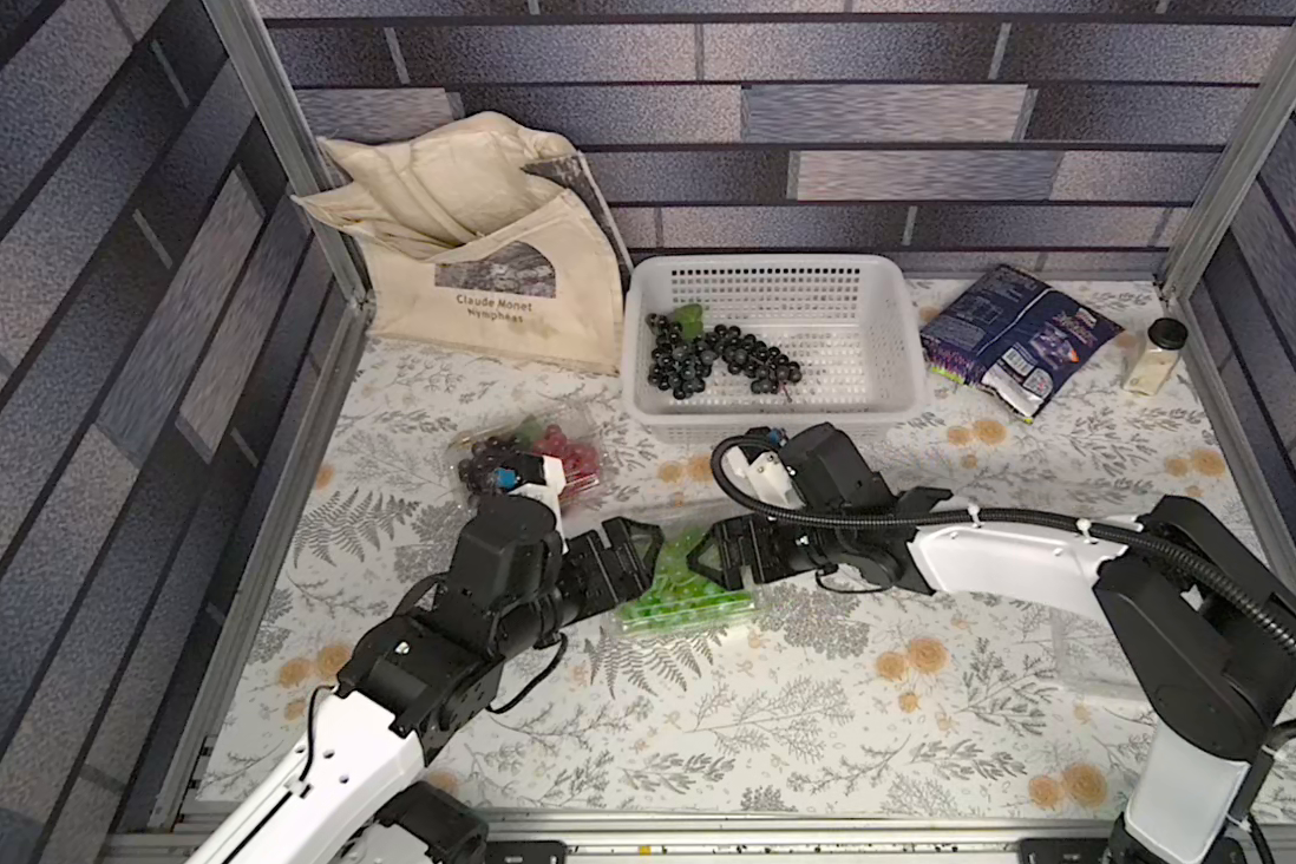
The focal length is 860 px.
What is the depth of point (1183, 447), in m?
1.06
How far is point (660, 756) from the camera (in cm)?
83.0
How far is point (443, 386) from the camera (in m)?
1.12
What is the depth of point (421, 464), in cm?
104.6
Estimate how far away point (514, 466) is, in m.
0.72
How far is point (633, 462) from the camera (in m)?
1.04
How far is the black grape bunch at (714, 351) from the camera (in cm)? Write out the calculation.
Edges: (647, 351), (781, 351)
Real span ~ 17.6 cm
Apparent span = 781 - 647 = 134 px
Depth = focal length * real span / apparent span = 860 * 17.6 / 134 = 113.0 cm
